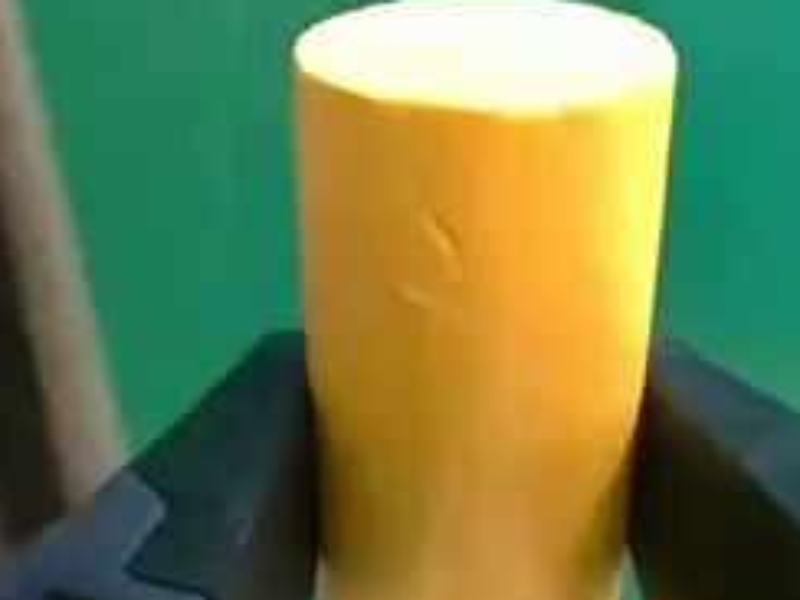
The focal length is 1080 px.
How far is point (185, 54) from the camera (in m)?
0.165
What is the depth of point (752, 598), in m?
0.072
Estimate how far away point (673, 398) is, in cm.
8.8
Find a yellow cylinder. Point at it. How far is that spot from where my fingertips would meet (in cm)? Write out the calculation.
Where the fingertips would meet: at (483, 380), depth ≈ 10.9 cm
Yellow cylinder: at (477, 103), depth ≈ 7.5 cm
Forward = object depth − fingertip depth = 7.5 − 10.9 = -3.4 cm
Right of the fingertips ≈ -0.4 cm
Down from the fingertips ≈ -2.5 cm
Straight-line distance = √(forward² + right² + down²) = √((-3.4)² + (-0.4)² + (-2.5)²) = 4.2 cm
